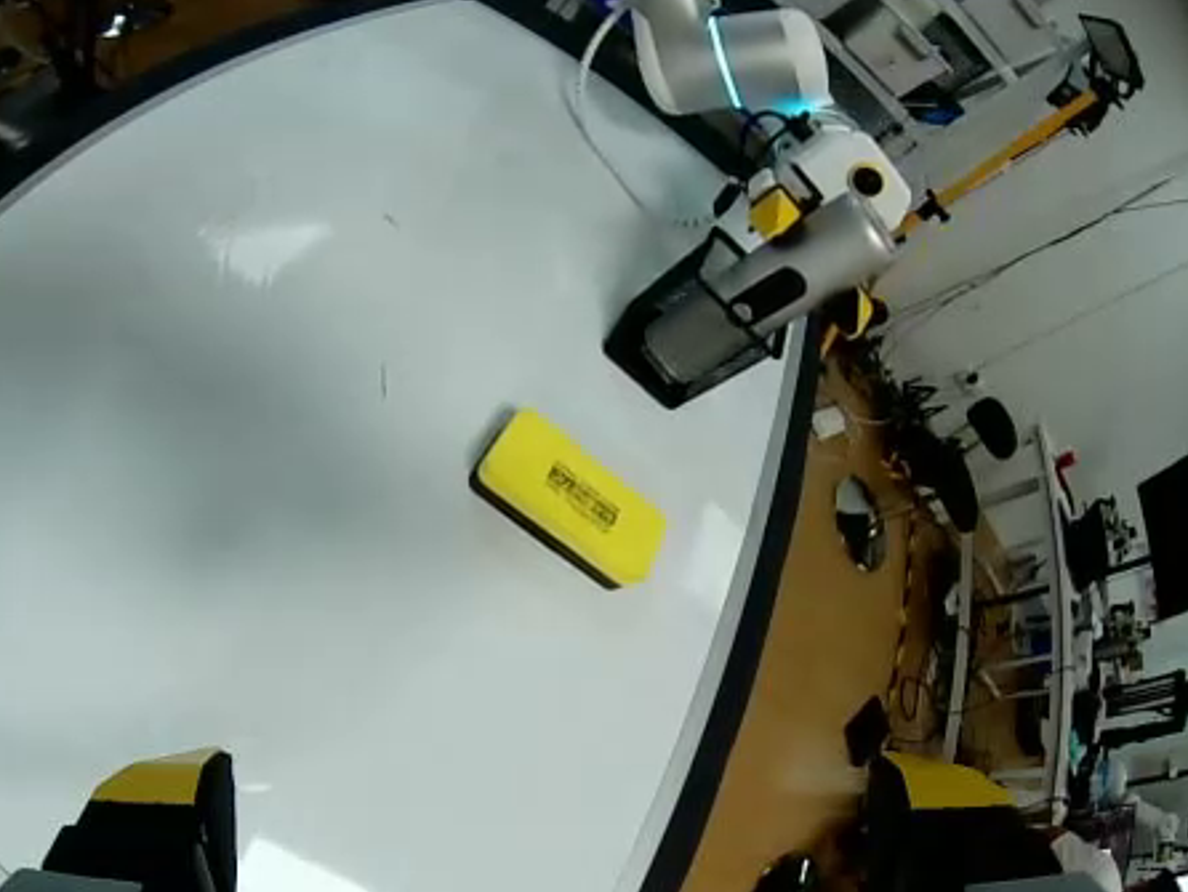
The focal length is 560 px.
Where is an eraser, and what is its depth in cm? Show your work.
Location: (568, 496)
Opposite edges: (493, 440), (653, 560)
Apparent span = √((653 − 493)² + (560 − 440)²) = 200 px
Physical span ≈ 11.0 cm
Distance = focal length × physical span ÷ apparent span = 560 × 11.0 ÷ 200 = 30.8 cm
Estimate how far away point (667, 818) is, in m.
0.299
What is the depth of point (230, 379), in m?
0.249
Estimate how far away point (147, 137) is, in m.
0.246
